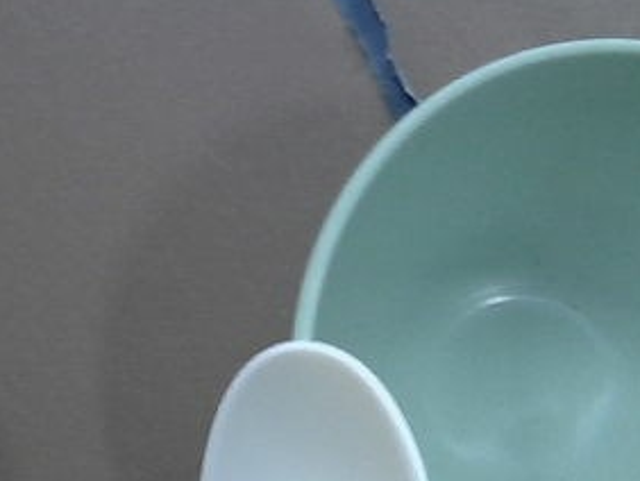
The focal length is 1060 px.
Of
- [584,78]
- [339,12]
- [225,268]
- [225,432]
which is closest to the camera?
[225,432]

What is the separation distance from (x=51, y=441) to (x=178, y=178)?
69 mm

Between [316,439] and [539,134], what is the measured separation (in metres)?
0.097

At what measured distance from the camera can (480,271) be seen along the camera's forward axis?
0.246m

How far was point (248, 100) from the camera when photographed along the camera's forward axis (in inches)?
10.23

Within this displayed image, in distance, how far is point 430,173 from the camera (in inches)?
8.59

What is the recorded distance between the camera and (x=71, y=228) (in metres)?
0.242

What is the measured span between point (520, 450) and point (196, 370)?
7.7 centimetres

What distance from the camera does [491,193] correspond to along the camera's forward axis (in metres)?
0.235

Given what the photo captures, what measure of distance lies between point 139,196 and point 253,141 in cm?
3.1

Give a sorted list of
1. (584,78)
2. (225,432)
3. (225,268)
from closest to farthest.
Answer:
(225,432), (584,78), (225,268)

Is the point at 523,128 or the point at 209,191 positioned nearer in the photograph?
the point at 523,128

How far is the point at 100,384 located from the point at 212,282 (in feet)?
0.116

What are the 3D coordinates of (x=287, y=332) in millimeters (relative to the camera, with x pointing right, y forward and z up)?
(-8, 248, -22)

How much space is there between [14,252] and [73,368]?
0.098 feet

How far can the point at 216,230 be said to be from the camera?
250 mm

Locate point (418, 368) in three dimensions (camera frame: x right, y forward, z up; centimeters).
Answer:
(2.2, 24.0, -2.9)

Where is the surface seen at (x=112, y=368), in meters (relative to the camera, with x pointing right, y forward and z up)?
(-0.047, 0.236, -0.029)

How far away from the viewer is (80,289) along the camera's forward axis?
0.239 m

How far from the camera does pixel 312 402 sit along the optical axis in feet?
0.536

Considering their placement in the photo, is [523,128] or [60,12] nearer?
[523,128]

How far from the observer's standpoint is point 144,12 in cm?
26.0

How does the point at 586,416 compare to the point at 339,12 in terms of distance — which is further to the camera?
the point at 339,12
